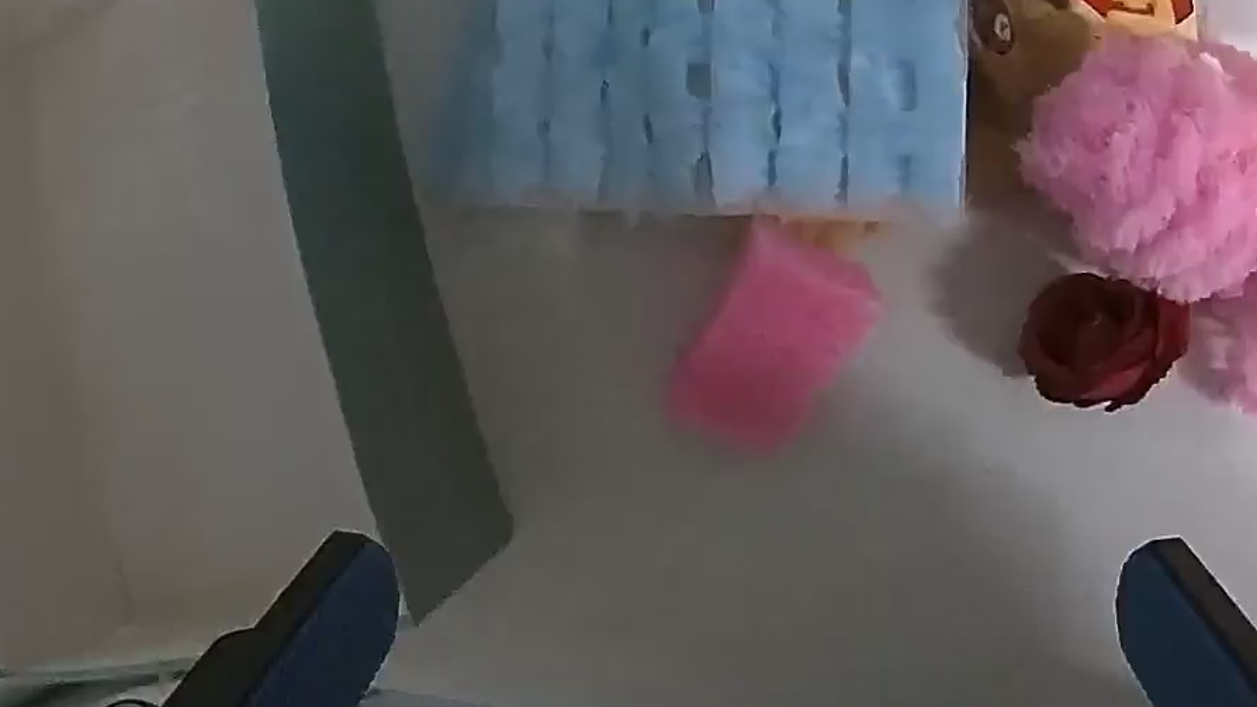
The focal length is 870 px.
width of the pink sponge at 795,311 in scene = 0.04 meters
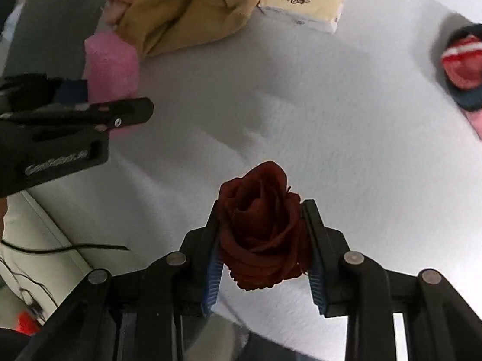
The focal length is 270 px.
width of the dark red fabric rose in scene = 0.03 meters
